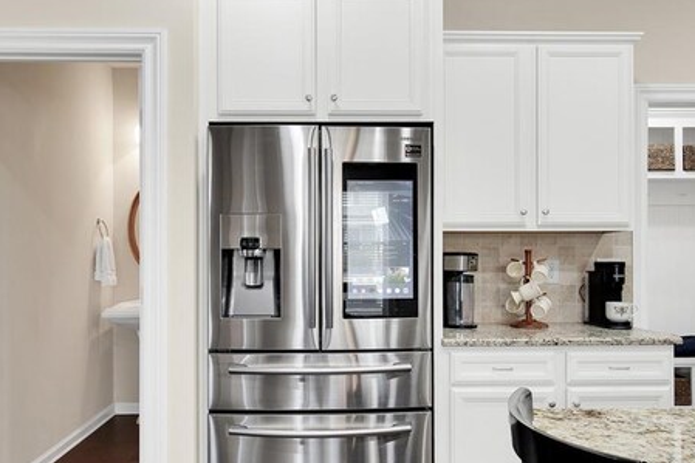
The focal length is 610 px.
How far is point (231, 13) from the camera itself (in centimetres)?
258

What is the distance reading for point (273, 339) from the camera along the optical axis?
2491mm

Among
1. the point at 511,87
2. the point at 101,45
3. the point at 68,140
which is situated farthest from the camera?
the point at 68,140

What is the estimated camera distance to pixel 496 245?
3.36 metres

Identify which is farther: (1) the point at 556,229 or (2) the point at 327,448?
(1) the point at 556,229

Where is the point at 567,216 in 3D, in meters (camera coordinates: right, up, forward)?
(1.07, 0.08, 3.04)

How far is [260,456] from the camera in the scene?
246cm

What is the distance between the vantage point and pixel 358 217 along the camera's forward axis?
2.57 m

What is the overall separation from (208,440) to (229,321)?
51 centimetres

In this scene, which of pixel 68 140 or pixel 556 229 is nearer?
pixel 556 229

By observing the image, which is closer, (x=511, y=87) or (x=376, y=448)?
(x=376, y=448)

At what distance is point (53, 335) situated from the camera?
370 centimetres

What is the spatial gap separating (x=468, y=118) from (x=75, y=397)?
3107mm

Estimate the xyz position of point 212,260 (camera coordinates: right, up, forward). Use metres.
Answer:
(-0.56, -0.12, 2.48)

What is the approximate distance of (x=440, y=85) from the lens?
2.67 m

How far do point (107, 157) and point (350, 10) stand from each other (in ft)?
9.28

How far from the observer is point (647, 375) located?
2.82 metres

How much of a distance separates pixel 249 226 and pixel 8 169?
5.27 ft

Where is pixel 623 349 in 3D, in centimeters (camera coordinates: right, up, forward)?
(124, -53, 281)

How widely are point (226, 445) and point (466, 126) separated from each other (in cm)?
183

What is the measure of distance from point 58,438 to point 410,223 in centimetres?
272

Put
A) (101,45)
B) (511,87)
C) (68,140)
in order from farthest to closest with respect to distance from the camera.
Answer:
(68,140), (511,87), (101,45)

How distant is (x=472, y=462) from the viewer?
2.69 metres
